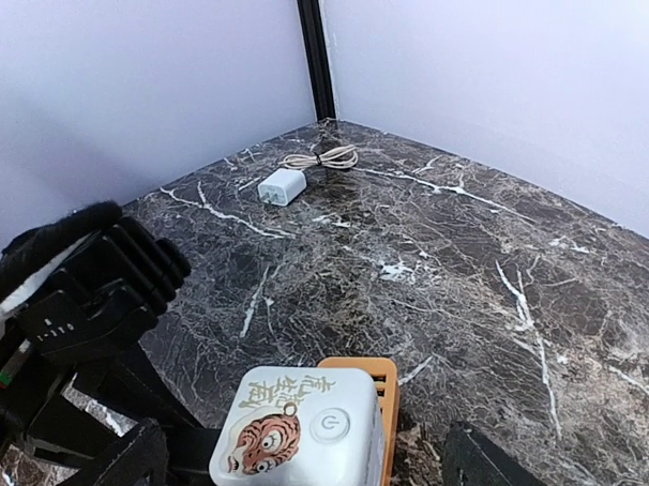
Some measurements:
### Please say distance from gripper finger tip until the white plug seen at (285, 184).
Close to 14.0 inches.

